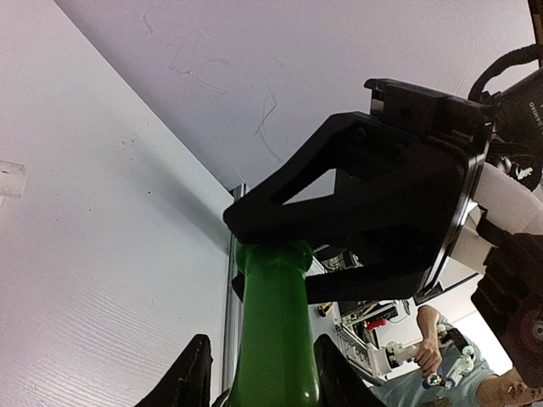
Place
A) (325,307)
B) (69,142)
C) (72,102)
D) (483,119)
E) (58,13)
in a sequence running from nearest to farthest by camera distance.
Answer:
1. (483,119)
2. (69,142)
3. (72,102)
4. (58,13)
5. (325,307)

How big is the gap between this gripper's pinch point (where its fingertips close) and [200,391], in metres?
0.029

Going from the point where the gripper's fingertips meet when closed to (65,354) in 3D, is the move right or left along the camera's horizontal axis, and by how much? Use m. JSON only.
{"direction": "left", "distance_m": 0.198}

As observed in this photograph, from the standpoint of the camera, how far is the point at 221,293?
1.609ft

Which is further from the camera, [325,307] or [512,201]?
[325,307]

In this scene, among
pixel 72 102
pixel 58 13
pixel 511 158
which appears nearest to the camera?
pixel 511 158

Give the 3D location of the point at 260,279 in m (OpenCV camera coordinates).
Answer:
(-0.001, 0.026, 0.090)

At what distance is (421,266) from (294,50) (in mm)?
543

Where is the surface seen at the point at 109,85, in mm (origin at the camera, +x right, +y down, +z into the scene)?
(-299, -218, 472)

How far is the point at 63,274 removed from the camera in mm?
256

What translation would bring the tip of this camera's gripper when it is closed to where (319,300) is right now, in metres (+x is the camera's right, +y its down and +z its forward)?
(0.021, -0.013, 0.010)

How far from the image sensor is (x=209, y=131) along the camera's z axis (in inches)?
25.19

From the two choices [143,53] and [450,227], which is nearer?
[450,227]

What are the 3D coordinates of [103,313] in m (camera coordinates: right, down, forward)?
(-0.184, 0.132, 0.278)

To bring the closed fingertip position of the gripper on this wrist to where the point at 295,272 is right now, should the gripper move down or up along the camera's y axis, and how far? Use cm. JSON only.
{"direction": "up", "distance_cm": 2.7}

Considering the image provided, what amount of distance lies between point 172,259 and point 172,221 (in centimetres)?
7.3

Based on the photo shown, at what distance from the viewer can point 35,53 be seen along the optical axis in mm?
321

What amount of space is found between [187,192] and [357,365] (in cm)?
77.0

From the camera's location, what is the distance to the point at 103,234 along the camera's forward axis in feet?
1.089

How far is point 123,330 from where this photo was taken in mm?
289

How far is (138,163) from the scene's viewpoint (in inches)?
18.16

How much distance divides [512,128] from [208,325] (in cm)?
44.7

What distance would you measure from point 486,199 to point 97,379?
35.4 centimetres

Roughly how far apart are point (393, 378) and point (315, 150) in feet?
3.978

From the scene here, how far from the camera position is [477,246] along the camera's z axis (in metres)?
0.107

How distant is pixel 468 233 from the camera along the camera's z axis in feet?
0.363

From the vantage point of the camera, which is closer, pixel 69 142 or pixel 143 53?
pixel 69 142
